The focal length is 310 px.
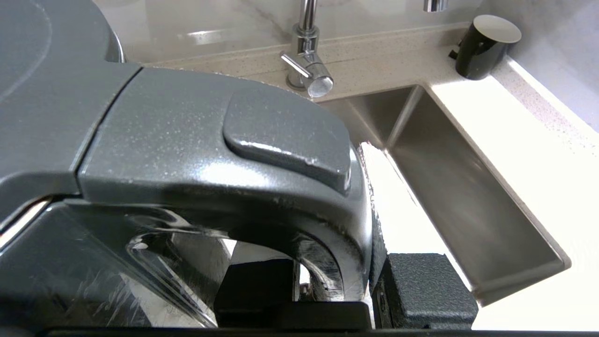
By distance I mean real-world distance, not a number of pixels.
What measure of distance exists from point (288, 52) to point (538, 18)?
1.445 ft

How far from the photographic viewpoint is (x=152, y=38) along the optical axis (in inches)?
16.68

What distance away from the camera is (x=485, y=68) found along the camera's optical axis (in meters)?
0.587

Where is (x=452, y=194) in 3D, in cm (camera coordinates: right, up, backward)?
(29.5, -3.9, -58.2)

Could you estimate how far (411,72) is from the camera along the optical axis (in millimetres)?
605

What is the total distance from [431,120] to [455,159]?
8.8 centimetres

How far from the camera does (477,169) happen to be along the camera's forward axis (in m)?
0.525

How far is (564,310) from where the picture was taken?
381 mm

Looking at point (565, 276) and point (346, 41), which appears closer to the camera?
point (565, 276)

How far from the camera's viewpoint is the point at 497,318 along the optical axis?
1.218ft

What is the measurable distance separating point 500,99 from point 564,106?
0.101 metres

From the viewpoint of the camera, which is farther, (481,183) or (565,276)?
(481,183)

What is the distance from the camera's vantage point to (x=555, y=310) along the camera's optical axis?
1.245 feet

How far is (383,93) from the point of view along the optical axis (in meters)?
0.578

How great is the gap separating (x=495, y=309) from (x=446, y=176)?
0.885 ft

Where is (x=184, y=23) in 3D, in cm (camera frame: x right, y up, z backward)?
(-16.0, 21.1, -42.3)

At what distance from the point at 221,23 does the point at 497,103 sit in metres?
0.529

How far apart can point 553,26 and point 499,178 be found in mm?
275

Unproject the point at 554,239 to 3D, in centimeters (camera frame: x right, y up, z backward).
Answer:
(37.0, -9.4, -43.6)

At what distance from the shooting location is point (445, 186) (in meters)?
0.595
